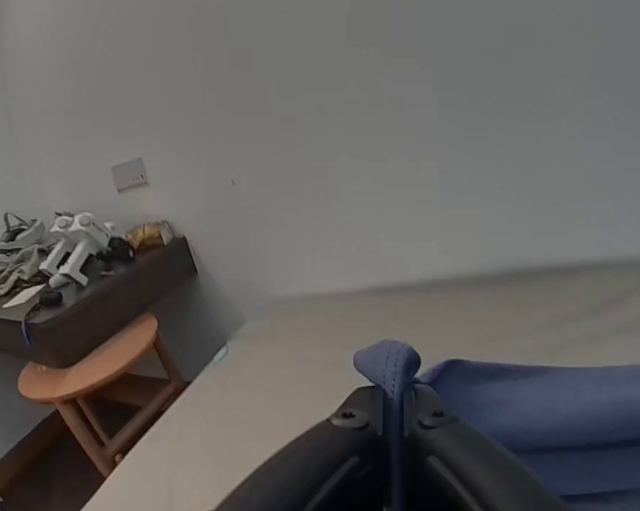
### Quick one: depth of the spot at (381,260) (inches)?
Close to 44.6in.

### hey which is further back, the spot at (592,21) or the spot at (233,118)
The spot at (233,118), I'd say.

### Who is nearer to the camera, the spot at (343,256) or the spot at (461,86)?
It looks like the spot at (461,86) is nearer.

